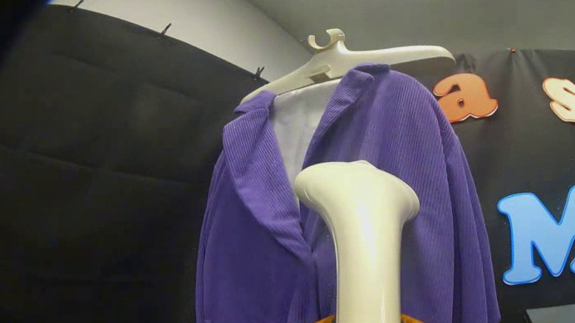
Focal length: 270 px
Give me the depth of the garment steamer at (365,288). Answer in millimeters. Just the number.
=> 108
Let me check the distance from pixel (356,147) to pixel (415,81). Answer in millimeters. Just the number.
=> 128
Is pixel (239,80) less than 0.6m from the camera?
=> no
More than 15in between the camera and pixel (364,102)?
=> no
